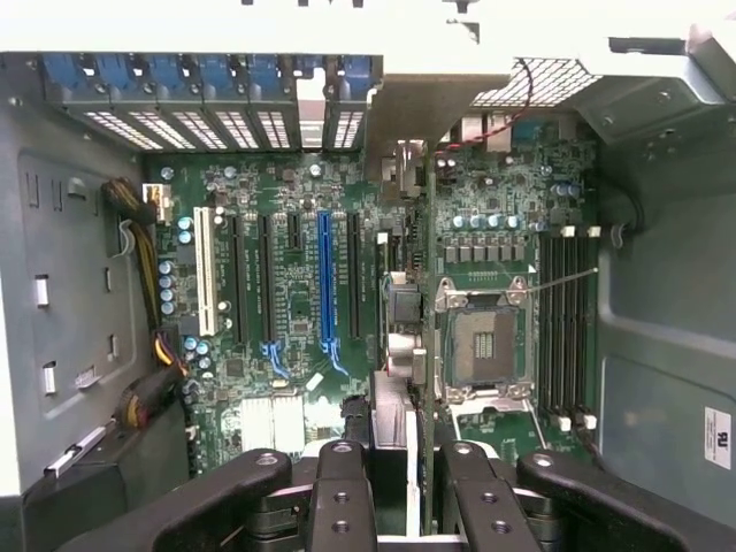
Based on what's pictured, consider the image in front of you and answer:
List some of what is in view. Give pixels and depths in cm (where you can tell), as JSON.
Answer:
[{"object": "gpu", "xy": [427, 207]}, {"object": "processor socket", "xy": [477, 345], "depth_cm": 33.9}]

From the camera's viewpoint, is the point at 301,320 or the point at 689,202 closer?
the point at 689,202

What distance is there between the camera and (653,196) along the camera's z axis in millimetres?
289

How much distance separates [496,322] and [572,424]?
0.315 feet

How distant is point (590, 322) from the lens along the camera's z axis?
0.348 metres

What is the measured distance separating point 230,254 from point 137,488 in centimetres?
15.3

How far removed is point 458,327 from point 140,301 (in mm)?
221

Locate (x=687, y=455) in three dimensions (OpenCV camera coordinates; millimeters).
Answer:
(193, 105, 269)

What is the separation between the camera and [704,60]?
0.646 feet

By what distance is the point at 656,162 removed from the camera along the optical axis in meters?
0.283

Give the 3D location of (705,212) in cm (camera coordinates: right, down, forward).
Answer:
(19.0, -3.9, 25.1)

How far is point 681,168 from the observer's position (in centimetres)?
26.5

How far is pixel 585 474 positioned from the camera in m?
0.095

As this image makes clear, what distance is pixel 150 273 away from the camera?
0.299m

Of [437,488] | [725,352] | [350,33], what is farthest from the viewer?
[725,352]

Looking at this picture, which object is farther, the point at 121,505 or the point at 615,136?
the point at 615,136

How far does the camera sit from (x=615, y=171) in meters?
0.321

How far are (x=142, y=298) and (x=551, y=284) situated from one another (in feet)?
0.903
